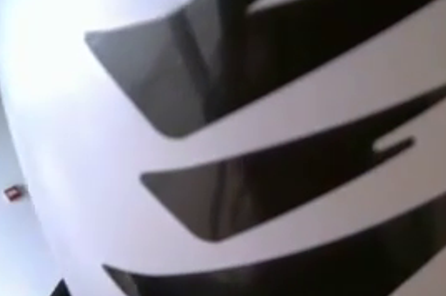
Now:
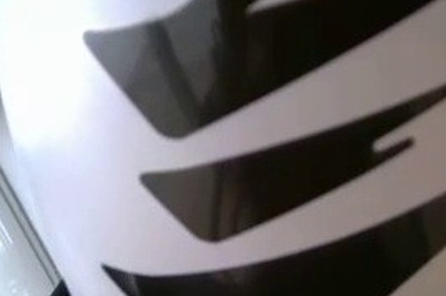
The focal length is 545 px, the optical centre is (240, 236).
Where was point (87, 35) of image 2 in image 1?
on the gripper
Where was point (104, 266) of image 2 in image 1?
on the gripper
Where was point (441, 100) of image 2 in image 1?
on the gripper
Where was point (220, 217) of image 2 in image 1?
on the gripper
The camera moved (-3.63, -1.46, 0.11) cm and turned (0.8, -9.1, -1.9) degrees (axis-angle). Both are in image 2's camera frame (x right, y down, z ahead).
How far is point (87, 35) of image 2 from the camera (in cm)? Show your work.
In image 1: it moves with the camera, so can't triangulate
Depth ≈ 4.7 cm
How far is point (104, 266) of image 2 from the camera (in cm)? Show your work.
In image 1: it moves with the camera, so can't triangulate
Depth ≈ 6.0 cm
